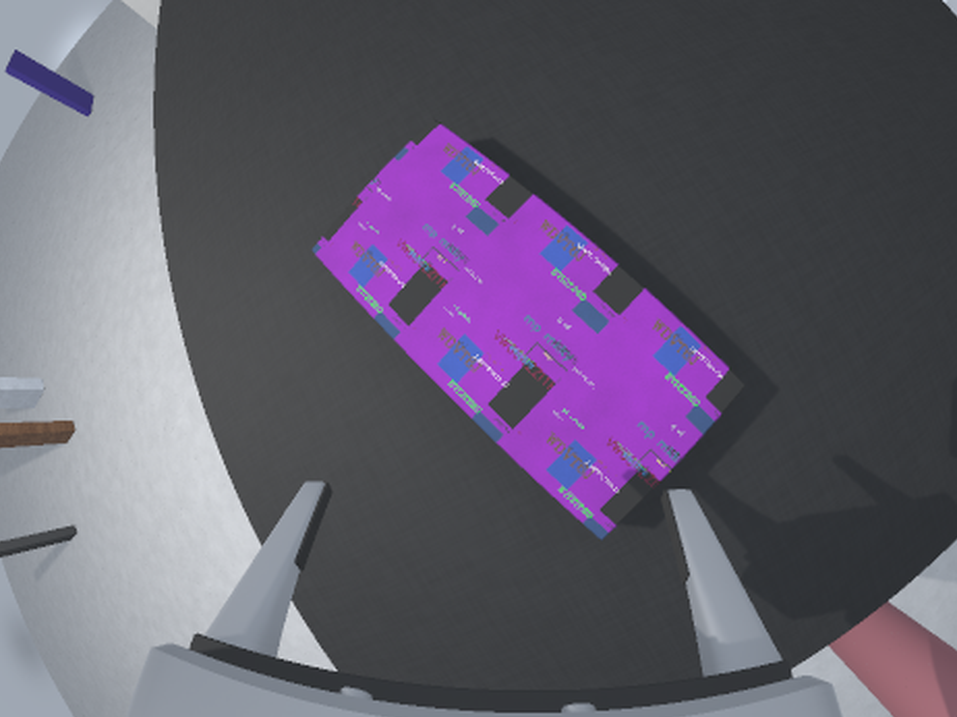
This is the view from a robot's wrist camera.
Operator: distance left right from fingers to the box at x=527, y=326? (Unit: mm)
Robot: 7 mm to the right.
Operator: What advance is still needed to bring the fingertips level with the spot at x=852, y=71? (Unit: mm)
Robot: Roughly 225 mm ahead of the tips.
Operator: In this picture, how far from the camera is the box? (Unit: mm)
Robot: 198 mm, roughly.
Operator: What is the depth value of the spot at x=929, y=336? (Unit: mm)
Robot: About 207 mm from the camera.
